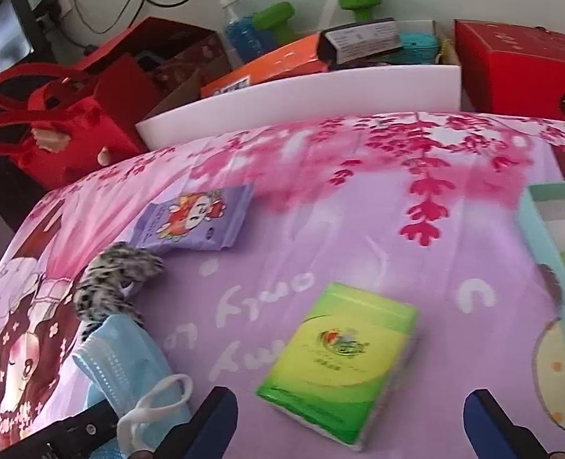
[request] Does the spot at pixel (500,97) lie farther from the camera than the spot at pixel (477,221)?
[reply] yep
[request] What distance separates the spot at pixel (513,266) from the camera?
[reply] 0.149 meters
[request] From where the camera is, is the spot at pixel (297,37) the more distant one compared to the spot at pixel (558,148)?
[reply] yep
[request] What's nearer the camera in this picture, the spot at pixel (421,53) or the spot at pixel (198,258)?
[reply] the spot at pixel (198,258)
